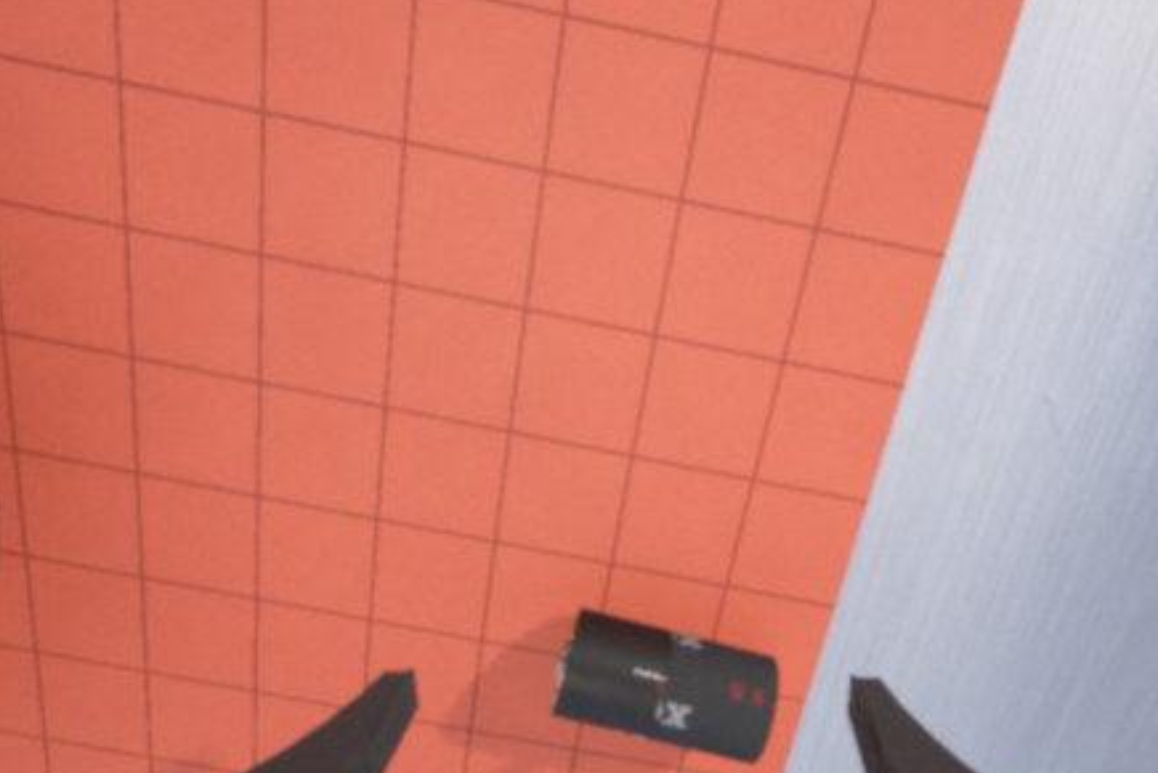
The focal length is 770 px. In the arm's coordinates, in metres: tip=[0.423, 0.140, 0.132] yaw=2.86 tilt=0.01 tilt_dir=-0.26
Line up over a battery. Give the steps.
Battery: at (667, 686)
Where the gripper would land: (650, 553)
Gap right in the picture ≈ 0.005 m
Gap up in the picture ≈ -0.021 m
Picture right, in the arm's axes = (cos(yaw), sin(yaw)) = (cos(2.86), sin(2.86)) = (-0.961, 0.278)
Picture up, in the arm's axes = (-sin(yaw), cos(yaw)) = (-0.278, -0.961)
Move = gap right · picture right + gap up · picture up = 0.005 · (-0.961, 0.278) + (-0.021) · (-0.278, -0.961) = (0.001, 0.022) m
New position = tip + move = (0.423, 0.140) + (0.001, 0.022) = (0.424, 0.162) m
Length of the move = √(0.001² + 0.022²) = 0.022 m
Lined up before moving (within 0.02 m)? 0.022 ≥ 0.02, so no
